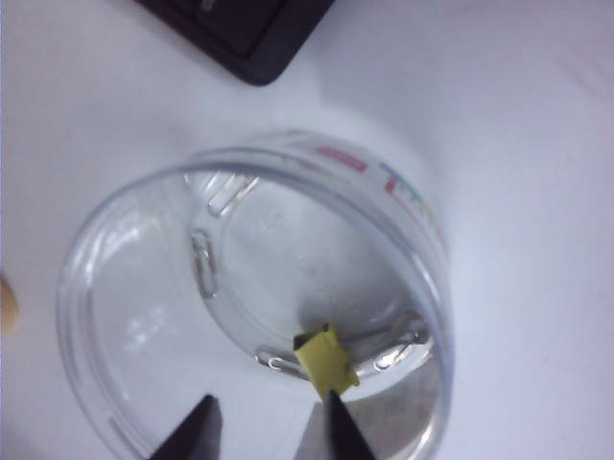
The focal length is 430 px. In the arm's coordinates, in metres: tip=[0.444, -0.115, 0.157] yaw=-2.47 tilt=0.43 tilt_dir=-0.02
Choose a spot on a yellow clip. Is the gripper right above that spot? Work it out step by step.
Yellow clip: at (320, 355)
Going straight down, the gripper lands at: (354, 292)
Gap right in the picture: about -0.009 m
Gap up in the picture: about -0.021 m
Picture right, in the arm's axes = (cos(yaw), sin(yaw)) = (cos(-2.47), sin(-2.47)) = (-0.783, -0.622)
Picture up, in the arm's axes = (-sin(yaw), cos(yaw)) = (0.622, -0.783)
Move = gap right * picture right + gap up * picture up = -0.009 * (-0.783, -0.622) + (-0.021) * (0.622, -0.783) = (-0.006, 0.022) m
Target = tip + move = (0.444, -0.115) + (-0.006, 0.022) = (0.438, -0.093) m
Distance to move = sqrt((-0.006)^2 + 0.022^2) = 0.023 m
Lined up (within 0.02 m)? 0.023 >= 0.02, so no
